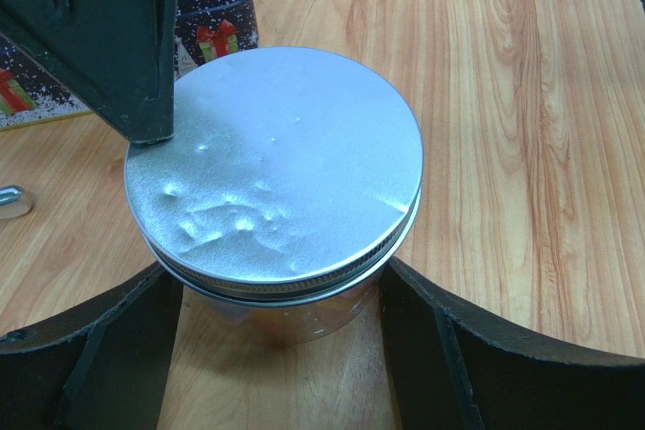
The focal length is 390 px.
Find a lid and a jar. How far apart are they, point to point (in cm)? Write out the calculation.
Lid: at (282, 152), depth ≈ 10.2 cm
Jar: at (282, 318), depth ≈ 11.1 cm
Gap across the image ≈ 4.6 cm
Depth gap = 11.1 - 10.2 = 0.9 cm
Straight-line distance = sqrt(gap across the image^2 + depth gap^2) = sqrt(4.6^2 + 0.9^2) = 4.7 cm
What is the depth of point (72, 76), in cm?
8.3
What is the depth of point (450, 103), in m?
0.198
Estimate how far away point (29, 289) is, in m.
0.162
